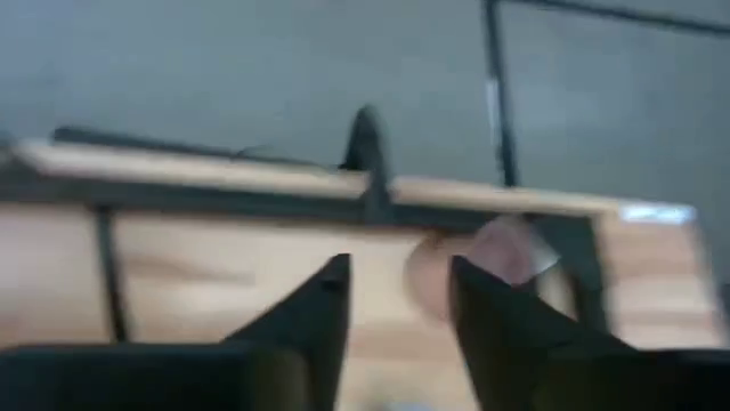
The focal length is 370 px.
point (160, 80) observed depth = 119.4 cm
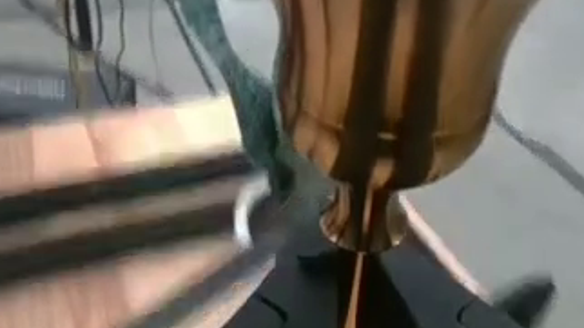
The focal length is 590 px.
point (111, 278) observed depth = 40.7 cm
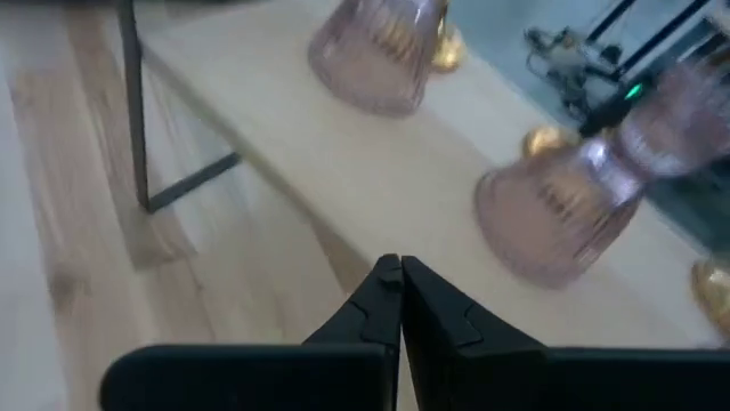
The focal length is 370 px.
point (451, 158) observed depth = 20.1 cm
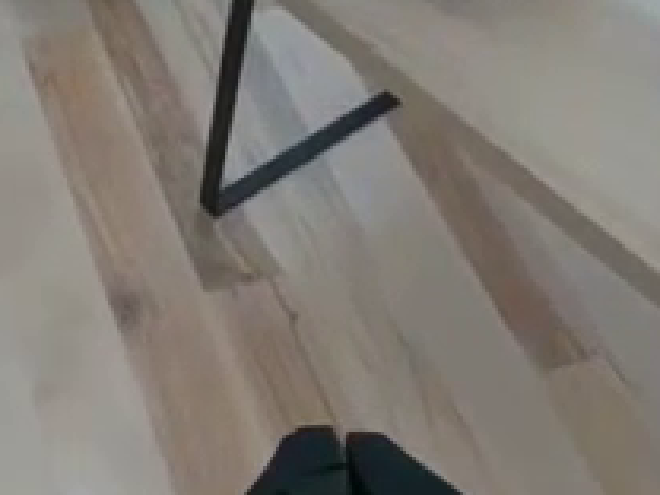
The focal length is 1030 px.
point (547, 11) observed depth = 40.8 cm
